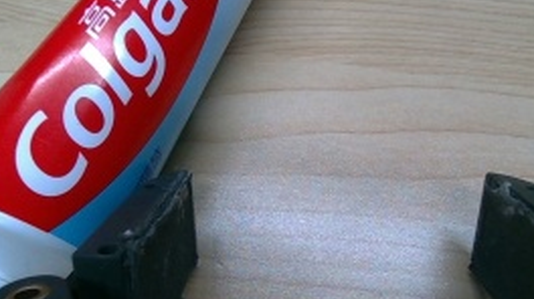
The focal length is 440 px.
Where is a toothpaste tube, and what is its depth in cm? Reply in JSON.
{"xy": [71, 136], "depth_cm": 8.1}
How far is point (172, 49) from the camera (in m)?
0.096
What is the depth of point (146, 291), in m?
0.067
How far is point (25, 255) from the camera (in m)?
0.077
